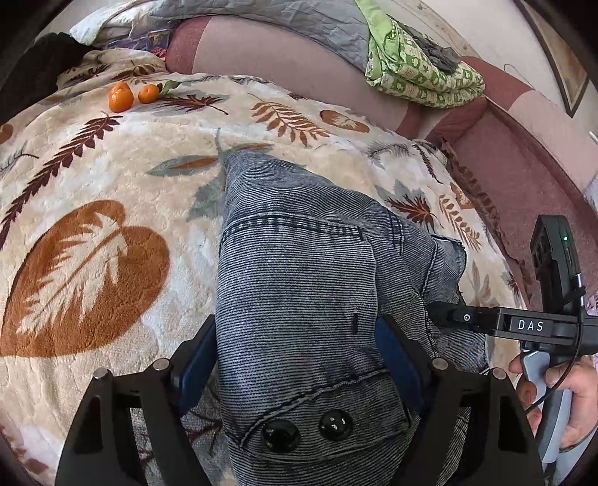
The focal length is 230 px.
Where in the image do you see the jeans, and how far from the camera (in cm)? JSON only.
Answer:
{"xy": [299, 268], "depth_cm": 10.4}

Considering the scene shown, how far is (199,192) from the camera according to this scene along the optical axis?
0.565 feet

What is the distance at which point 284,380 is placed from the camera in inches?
3.12

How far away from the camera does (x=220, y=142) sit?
22.2 centimetres

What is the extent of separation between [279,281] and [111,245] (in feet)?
0.387

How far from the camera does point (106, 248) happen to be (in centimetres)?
11.2

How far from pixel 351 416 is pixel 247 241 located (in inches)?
3.60

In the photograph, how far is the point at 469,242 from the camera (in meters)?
0.345

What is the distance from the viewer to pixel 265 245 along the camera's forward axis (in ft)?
0.346

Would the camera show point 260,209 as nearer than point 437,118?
Yes

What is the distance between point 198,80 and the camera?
32.9 cm

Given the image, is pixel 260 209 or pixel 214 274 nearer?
pixel 260 209

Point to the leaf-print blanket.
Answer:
(93, 194)

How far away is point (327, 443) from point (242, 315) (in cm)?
6.4

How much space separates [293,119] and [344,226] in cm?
27.2

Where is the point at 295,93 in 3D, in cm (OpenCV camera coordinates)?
(-0.7, -42.1, 48.2)

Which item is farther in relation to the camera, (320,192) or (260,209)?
(320,192)

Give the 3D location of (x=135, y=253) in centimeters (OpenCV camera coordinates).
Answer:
(-10.5, -0.2, 12.1)

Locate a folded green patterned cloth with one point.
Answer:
[419, 71]

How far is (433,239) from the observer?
169 millimetres
